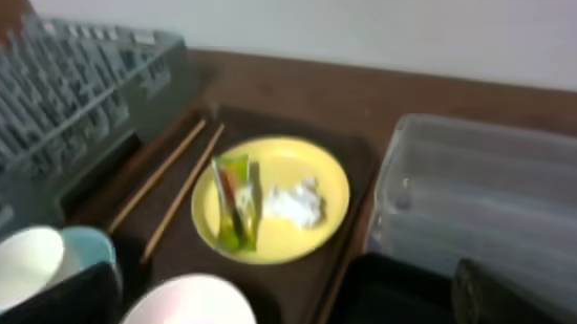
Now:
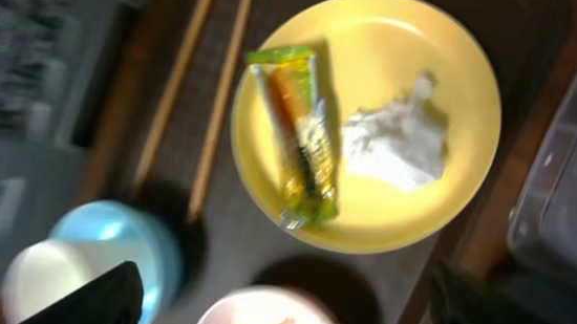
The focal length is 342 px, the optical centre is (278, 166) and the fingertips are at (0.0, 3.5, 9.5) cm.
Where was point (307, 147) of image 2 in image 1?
[240, 207]
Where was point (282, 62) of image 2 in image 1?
[231, 164]
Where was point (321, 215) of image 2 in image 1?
[244, 246]
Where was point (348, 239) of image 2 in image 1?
[262, 258]
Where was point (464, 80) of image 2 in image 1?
[333, 181]
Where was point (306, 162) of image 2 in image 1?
[238, 214]
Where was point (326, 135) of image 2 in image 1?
[253, 203]
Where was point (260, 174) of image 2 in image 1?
[205, 226]
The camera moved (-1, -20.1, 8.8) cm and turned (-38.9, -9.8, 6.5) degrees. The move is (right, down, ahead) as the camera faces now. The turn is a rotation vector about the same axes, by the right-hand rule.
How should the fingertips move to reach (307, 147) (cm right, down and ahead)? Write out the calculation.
In image 1: (240, 207)
Lens distortion: small
Without the rotation = (240, 207) rotated by (38.9, 9.8, -6.5) degrees = (290, -47)
Disparity in y = -47 − 147 = -194 px
Pixels from centre = -47 − 166 = -213 px
Depth = (focal length × move down − pixels from centre × move ahead) ÷ disparity = (342 × (-20.1) − (-213) × 8.8) ÷ (-194) = (-6874.2 − (-1874.4)) ÷ (-194) = -4999.8 ÷ (-194) = 25.8 cm
Right of the camera = (x − centre x) × depth ÷ focal length = (307 − 278) × 25.8 ÷ 342 = 2.2 cm
Down from the camera = (y − centre y) × depth ÷ focal length = (147 − 166) × 25.8 ÷ 342 = -1.4 cm
Offset = (right, down, depth) − fingertips = (2.2, -1.4, 25.8) − (0.0, 3.5, 9.5) = (2.2, -4.9, 16.3) cm
Between the fingers? no
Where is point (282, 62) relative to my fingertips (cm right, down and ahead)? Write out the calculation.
In image 1: (231, 164)
Lens distortion: small
Without the rotation = (231, 164) rotated by (38.9, 9.8, -6.5) degrees = (271, -108)
Disparity in y = -108 − 62 = -170 px
Pixels from centre = -108 − 166 = -274 px
Depth = (focal length × move down − pixels from centre × move ahead) ÷ disparity = (342 × (-20.1) − (-274) × 8.8) ÷ (-170) = (-6874.2 − (-2411.2)) ÷ (-170) = -4463 ÷ (-170) = 26.3 cm
Right of the camera = (x − centre x) × depth ÷ focal length = (282 − 278) × 26.3 ÷ 342 = 0.3 cm
Down from the camera = (y − centre y) × depth ÷ focal length = (62 − 166) × 26.3 ÷ 342 = -8.0 cm
Offset = (right, down, depth) − fingertips = (0.3, -8.0, 26.3) − (0.0, 3.5, 9.5) = (0.3, -11.5, 16.8) cm
Between the fingers? no
